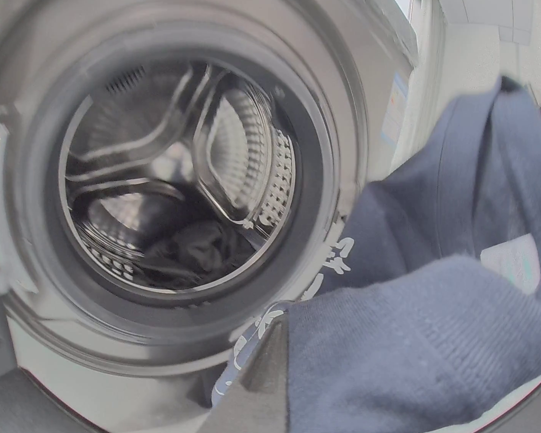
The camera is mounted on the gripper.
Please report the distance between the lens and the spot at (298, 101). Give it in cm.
17.6 centimeters.

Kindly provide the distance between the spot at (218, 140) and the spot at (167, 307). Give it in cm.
34.9 centimeters.

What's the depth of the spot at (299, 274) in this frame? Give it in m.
0.278 meters.

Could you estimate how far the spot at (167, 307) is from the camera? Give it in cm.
24.2 centimeters.

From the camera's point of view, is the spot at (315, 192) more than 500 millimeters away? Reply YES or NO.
NO.

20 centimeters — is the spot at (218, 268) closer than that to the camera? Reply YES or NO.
NO.

